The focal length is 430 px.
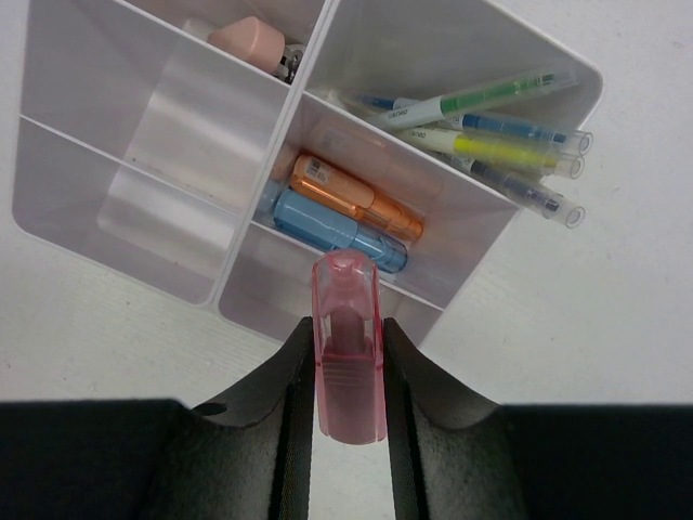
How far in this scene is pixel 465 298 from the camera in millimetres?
283

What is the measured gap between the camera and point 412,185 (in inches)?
8.00

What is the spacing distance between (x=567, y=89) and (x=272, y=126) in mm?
159

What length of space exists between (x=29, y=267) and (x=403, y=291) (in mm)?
225

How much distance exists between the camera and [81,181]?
21.5cm

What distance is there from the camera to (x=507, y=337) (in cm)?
28.9

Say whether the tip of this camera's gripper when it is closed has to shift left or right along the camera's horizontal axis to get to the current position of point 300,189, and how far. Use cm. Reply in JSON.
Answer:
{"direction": "left", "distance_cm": 2.9}

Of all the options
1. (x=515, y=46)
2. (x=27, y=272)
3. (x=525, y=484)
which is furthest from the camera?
(x=27, y=272)

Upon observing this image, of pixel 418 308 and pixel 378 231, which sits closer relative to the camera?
pixel 418 308

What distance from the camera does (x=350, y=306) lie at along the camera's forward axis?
0.432ft

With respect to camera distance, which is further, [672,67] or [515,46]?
[672,67]

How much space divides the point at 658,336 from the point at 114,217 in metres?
0.373

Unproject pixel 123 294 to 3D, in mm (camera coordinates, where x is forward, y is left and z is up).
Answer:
(258, 141, -17)

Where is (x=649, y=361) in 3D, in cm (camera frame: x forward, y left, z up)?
(30.3, -21.1, -6.8)

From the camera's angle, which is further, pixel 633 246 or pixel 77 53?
pixel 633 246

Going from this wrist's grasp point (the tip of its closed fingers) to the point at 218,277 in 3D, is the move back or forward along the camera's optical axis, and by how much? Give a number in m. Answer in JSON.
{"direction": "forward", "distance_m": 0.035}

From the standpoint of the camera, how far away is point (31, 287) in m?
0.251

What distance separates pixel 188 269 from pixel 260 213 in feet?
0.333

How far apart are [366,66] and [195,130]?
0.111 meters

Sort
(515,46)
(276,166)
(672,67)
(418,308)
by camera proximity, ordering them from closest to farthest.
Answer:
(515,46) < (276,166) < (418,308) < (672,67)

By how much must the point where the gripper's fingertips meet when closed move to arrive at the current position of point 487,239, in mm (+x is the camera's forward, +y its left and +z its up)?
(27, -56, 29)

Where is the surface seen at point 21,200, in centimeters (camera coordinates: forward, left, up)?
(18.1, 14.4, 2.8)

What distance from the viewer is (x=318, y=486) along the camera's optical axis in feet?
0.926

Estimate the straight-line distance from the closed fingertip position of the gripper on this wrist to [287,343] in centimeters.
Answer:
3.8

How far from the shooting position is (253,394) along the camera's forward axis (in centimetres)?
8.2

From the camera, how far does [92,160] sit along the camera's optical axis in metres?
0.215

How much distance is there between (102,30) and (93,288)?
0.480 ft
